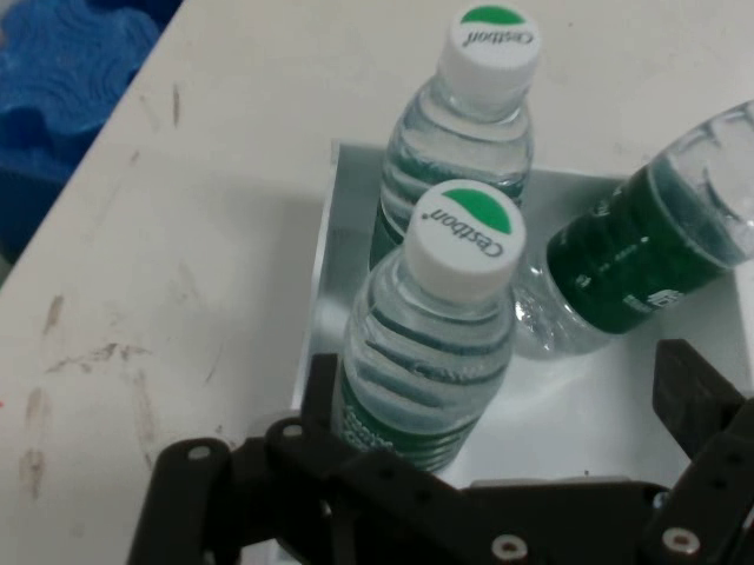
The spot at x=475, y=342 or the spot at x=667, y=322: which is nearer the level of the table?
spot at x=667, y=322

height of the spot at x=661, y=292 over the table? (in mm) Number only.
82

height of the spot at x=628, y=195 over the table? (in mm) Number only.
103

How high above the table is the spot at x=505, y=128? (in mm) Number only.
160

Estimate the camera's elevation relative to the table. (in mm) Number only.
348

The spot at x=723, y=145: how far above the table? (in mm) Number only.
137

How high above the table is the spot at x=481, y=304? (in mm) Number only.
172

